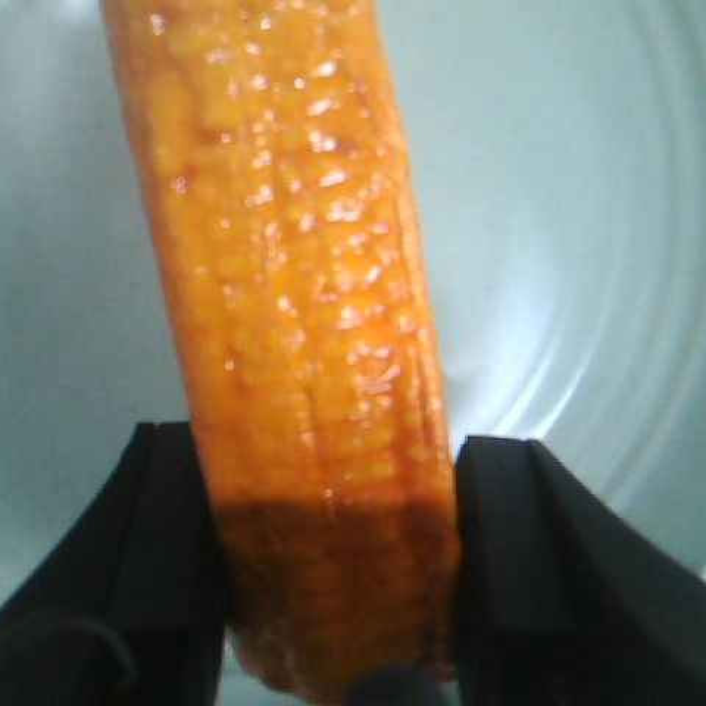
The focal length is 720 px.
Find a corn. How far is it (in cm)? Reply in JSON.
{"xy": [264, 128], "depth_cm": 8.4}
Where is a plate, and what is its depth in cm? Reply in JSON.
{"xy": [614, 150], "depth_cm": 14.3}
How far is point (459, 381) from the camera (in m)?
0.15
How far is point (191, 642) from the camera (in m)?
0.08
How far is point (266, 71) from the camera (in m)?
0.08
